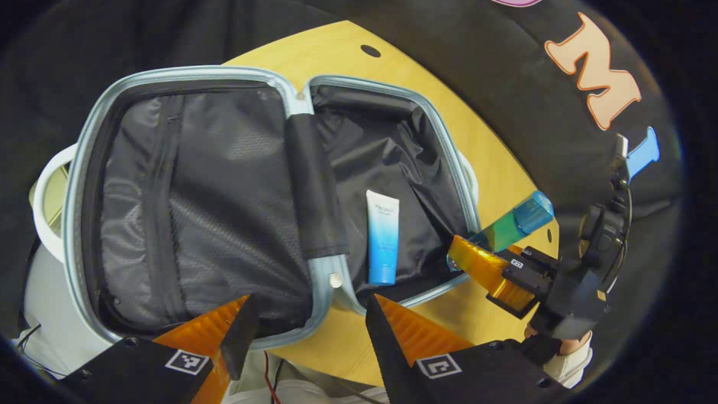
depth of the spot at pixel (204, 152)
(Unit: centimetres) Answer: 19.1 cm.
Tell me if the open suitcase at (197, 205) is beyond 8.5 cm from the camera. Answer: Yes.
Depth-wise, which is further back, the spot at pixel (284, 19) or the spot at pixel (287, 348)? Answer: The spot at pixel (284, 19).
What is the distance between the spot at pixel (442, 256) and the open suitcase at (197, 205), measured point to point (centimetres)? Answer: 32.0 cm.
How far off is the spot at pixel (388, 117) from whoever took this picture (centimetres)? Answer: 36.2 cm.
how far away is the spot at pixel (499, 86) from the camera in this shot
(Unit: centimetres) Answer: 49.5 cm.
Checking: how far is the spot at pixel (367, 350) from my camera right now (centimetres)? Answer: 26.5 cm.
